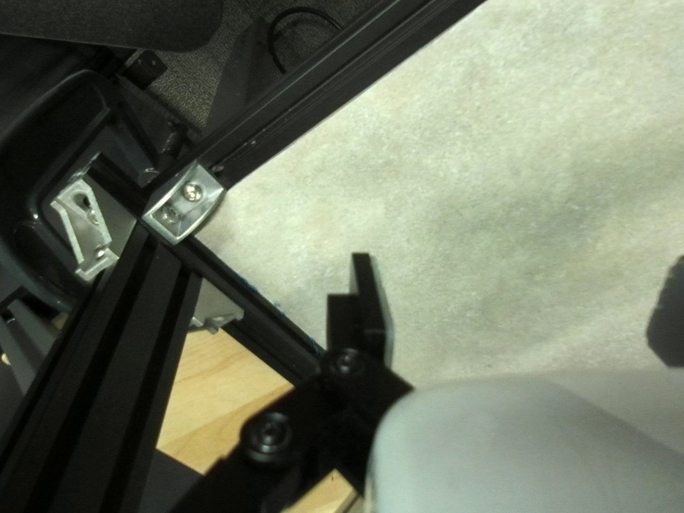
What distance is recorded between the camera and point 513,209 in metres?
0.245

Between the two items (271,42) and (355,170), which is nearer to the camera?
(355,170)

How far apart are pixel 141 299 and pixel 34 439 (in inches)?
2.66

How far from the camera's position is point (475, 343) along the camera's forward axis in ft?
0.989

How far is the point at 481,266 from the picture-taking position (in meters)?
0.265

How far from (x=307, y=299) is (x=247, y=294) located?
0.034m

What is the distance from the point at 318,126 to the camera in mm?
212

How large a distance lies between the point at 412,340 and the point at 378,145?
12.7 centimetres

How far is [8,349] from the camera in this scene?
0.229m

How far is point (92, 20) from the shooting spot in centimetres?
33.7

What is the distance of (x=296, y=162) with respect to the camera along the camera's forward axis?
22.1cm

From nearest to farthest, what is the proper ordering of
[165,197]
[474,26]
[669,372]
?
[669,372] < [474,26] < [165,197]

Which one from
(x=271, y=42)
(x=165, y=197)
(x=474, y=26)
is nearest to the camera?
(x=474, y=26)

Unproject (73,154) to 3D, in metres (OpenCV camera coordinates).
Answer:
(-0.143, -0.055, 0.261)

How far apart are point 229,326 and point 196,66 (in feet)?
3.170

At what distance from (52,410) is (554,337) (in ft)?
0.855

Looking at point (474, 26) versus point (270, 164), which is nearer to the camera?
point (474, 26)

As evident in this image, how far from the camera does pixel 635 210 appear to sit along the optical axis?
250 mm

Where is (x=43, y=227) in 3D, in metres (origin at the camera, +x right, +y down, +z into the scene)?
(-0.139, -0.013, 0.228)

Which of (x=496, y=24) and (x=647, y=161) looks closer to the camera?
(x=496, y=24)

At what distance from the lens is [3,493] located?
11.8 centimetres

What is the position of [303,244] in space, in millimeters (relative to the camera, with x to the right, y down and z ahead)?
(-19, -6, 249)

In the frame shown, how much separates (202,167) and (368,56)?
84 millimetres
